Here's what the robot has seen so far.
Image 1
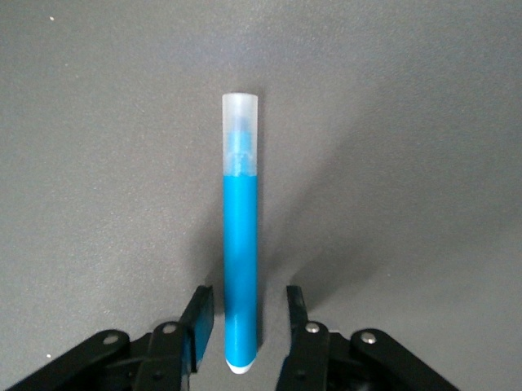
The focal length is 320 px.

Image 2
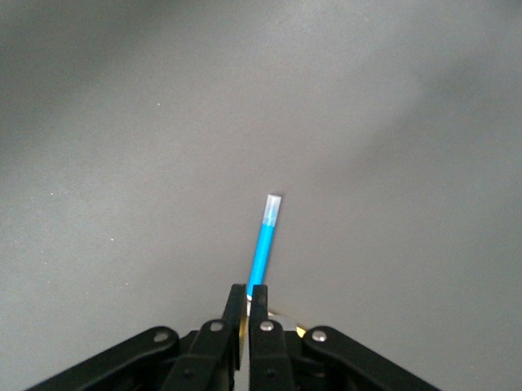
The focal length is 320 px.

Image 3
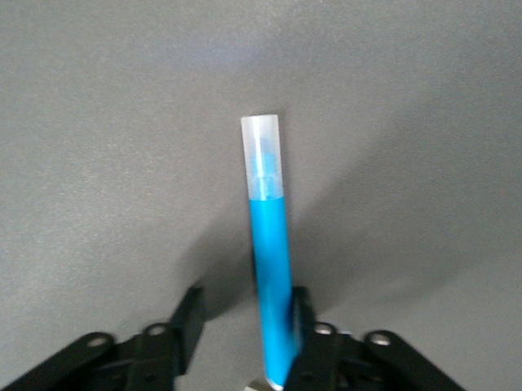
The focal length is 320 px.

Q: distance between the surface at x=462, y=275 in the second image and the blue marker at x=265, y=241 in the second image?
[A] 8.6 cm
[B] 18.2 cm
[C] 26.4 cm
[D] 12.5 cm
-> C
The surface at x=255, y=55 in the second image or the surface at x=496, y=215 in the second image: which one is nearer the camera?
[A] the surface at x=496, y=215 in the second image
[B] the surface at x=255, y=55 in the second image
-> B
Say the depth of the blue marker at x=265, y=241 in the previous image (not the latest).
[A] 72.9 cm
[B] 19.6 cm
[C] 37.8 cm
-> C
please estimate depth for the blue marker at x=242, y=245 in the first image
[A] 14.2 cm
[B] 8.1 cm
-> A
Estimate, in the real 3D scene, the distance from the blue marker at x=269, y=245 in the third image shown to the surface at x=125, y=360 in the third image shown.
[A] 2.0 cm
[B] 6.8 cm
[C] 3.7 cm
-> B
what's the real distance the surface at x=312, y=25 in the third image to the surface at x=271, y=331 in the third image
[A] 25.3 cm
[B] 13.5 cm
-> B
